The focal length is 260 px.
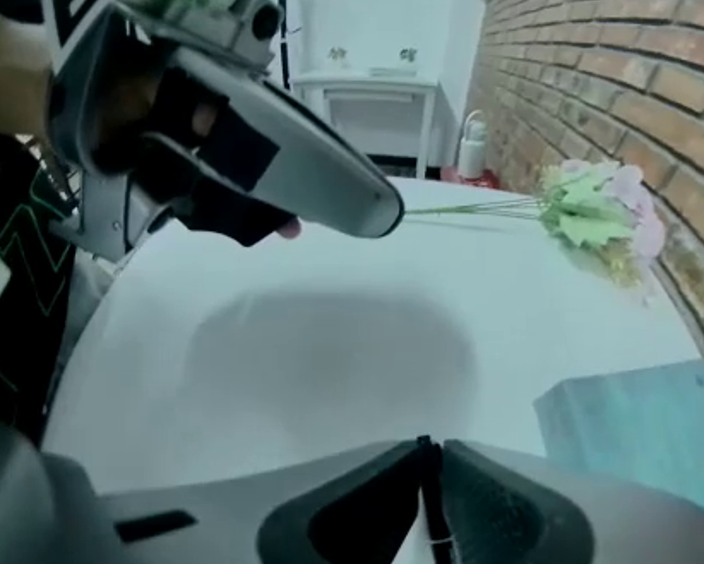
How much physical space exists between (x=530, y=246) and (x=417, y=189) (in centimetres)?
14.8

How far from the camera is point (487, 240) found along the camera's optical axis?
0.23 m

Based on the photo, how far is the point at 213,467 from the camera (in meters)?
0.13

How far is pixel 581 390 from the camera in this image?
8.7cm

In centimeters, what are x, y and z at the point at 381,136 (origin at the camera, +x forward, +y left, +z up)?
(179.8, -16.5, 106.2)

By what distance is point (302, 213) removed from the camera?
0.10 metres

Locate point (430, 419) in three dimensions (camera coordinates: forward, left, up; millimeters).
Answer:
(125, -40, -75)

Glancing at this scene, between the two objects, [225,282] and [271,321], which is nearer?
[271,321]

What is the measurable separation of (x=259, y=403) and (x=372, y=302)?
0.328 ft

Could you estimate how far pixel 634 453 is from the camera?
0.06 m

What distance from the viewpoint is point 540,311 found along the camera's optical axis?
0.16 meters

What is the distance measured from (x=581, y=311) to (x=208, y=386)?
28.6 cm

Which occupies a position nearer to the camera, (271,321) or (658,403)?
(658,403)

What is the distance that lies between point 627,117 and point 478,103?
3.838ft

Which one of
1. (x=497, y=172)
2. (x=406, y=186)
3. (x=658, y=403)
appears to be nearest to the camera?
(x=658, y=403)

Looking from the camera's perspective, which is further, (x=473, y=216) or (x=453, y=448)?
(x=473, y=216)

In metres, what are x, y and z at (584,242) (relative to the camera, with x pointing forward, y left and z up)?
(0.174, -0.207, 0.044)

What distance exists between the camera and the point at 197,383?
6.49 inches

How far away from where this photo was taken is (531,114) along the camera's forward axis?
0.54 metres

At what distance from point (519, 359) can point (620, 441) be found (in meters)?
0.08

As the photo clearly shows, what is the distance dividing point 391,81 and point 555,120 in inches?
40.75

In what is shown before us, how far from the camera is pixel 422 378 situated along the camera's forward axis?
0.14 meters

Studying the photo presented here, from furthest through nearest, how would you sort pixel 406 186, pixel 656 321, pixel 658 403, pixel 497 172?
pixel 497 172
pixel 406 186
pixel 656 321
pixel 658 403
